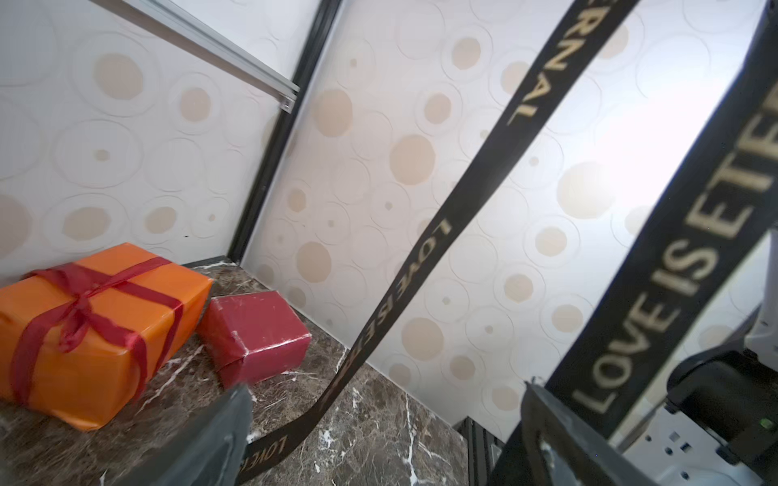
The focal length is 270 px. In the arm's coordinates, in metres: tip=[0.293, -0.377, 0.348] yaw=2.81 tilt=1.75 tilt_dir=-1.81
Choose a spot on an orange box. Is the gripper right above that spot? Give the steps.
Orange box: pixel (97, 336)
Going straight down, the gripper lands: below the picture
Gap right in the picture ≈ -0.231 m
Gap up in the picture ≈ 0.173 m
Picture right, in the arm's axes = (cos(yaw), sin(yaw)) = (cos(2.81), sin(2.81)) = (-0.946, 0.326)
Picture up, in the arm's axes = (-sin(yaw), cos(yaw)) = (-0.326, -0.946)
Move = gap right · picture right + gap up · picture up = -0.231 · (-0.946, 0.326) + 0.173 · (-0.326, -0.946) = (0.162, -0.239) m
Target = tip + move = (0.293, -0.377) + (0.162, -0.239) = (0.455, -0.616) m
Distance to move = √(0.162² + (-0.239)²) = 0.289 m
Lined up (within 0.02 m)? 0.289 ≥ 0.02, so no
